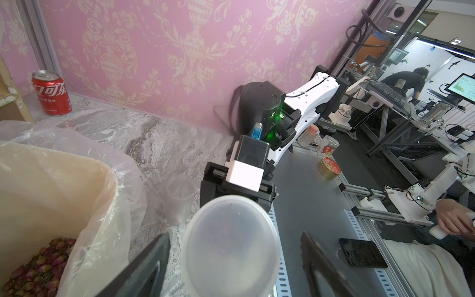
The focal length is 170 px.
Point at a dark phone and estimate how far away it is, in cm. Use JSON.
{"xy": [362, 253], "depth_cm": 56.2}
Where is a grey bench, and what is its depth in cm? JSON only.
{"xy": [308, 193], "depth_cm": 68.3}
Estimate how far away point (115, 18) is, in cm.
54.1
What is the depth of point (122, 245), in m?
0.176
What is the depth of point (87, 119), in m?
0.565
